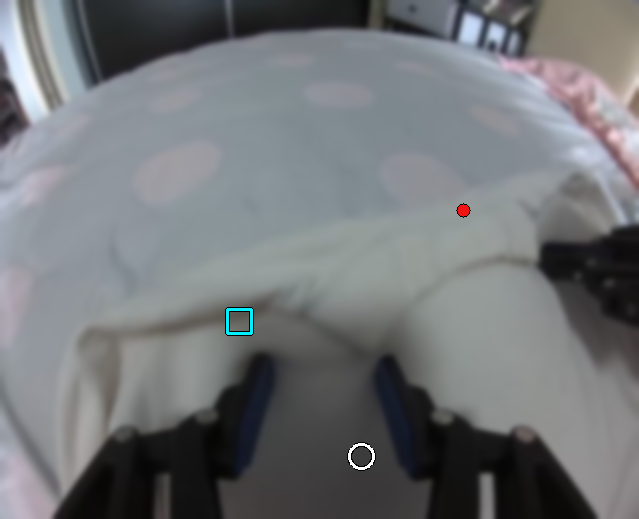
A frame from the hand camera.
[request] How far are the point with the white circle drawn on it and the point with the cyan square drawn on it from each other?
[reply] 8.0 centimeters
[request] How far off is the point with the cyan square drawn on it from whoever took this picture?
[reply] 12.7 centimeters
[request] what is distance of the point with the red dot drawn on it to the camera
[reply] 16.9 centimeters
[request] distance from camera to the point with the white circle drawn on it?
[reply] 9.7 centimeters
